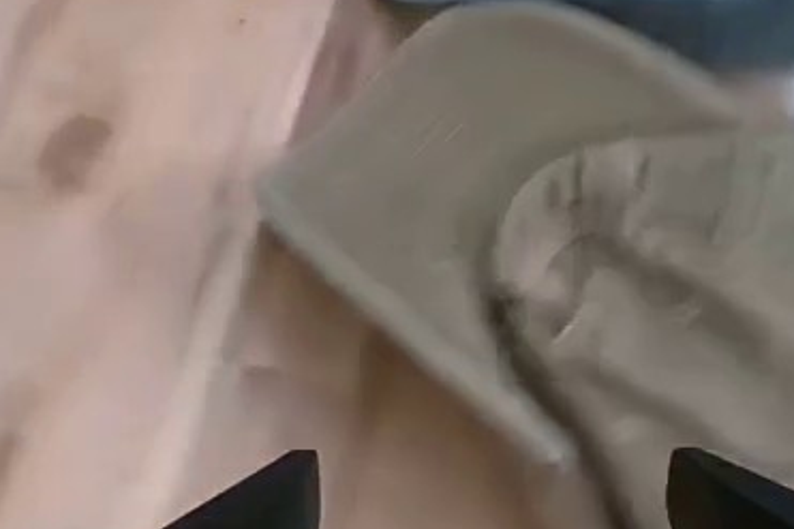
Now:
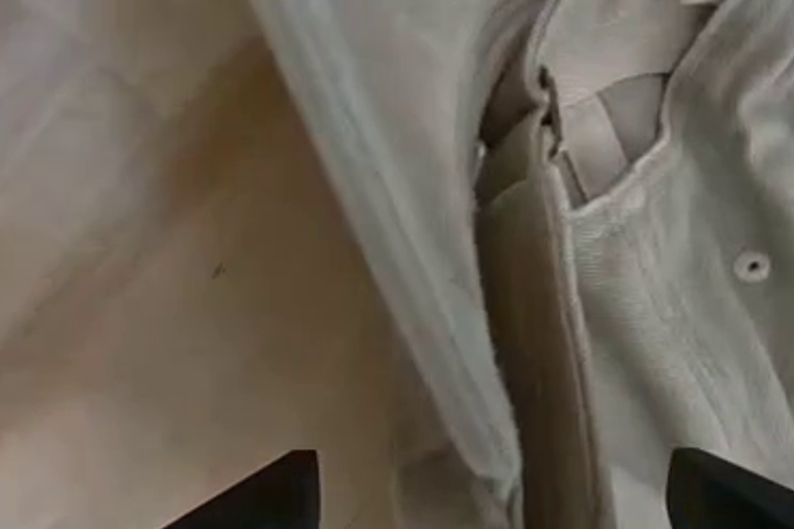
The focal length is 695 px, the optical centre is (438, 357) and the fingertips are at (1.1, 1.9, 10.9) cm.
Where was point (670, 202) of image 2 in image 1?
[615, 301]
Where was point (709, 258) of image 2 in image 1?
[654, 319]
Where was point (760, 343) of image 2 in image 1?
[717, 358]
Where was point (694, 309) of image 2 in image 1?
[659, 351]
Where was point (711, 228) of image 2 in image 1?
[646, 302]
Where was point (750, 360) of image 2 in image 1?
[715, 370]
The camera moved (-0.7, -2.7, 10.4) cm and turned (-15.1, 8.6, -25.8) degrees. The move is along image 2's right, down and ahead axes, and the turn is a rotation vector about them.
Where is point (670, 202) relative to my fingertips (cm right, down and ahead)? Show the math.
In image 1: (615, 301)
Lens distortion: small
With the camera's turn undone = (615, 301) rotated by (15.1, -8.6, 25.8) degrees = (563, 182)
Disparity in x = 563 − 670 = -107 px
Pixels from centre = 563 − 438 = 125 px
Depth = (focal length × move right − pixels from centre × move ahead) ÷ disparity = (695 × (-0.7) − 125 × 10.4) ÷ (-107) = (-486.5 − 1300) ÷ (-107) = -1786.5 ÷ (-107) = 16.7 cm
Right of the camera = (x − centre x) × depth ÷ focal length = (670 − 438) × 16.7 ÷ 695 = 5.6 cm
Down from the camera = (y − centre y) × depth ÷ focal length = (202 − 357) × 16.7 ÷ 695 = -3.7 cm
Offset = (right, down, depth) − fingertips = (5.6, -3.7, 16.7) − (1.1, 1.9, 10.9) = (4.5, -5.6, 5.8) cm
Would the fingertips close on that exact spot? no
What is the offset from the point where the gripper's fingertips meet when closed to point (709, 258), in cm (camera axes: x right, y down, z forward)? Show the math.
In image 1: (654, 319)
Lens distortion: small
With the camera's turn undone = (654, 319) rotated by (15.1, -8.6, 25.8) degrees = (587, 216)
Disparity in x = 587 − 709 = -122 px
Pixels from centre = 587 − 438 = 149 px
Depth = (focal length × move right − pixels from centre × move ahead) ÷ disparity = (695 × (-0.7) − 149 × 10.4) ÷ (-122) = (-486.5 − 1549.6) ÷ (-122) = -2036.1 ÷ (-122) = 16.7 cm
Right of the camera = (x − centre x) × depth ÷ focal length = (709 − 438) × 16.7 ÷ 695 = 6.5 cm
Down from the camera = (y − centre y) × depth ÷ focal length = (258 − 357) × 16.7 ÷ 695 = -2.4 cm
Offset = (right, down, depth) − fingertips = (6.5, -2.4, 16.7) − (1.1, 1.9, 10.9) = (5.4, -4.3, 5.8) cm
Would the fingertips close on that exact spot? no
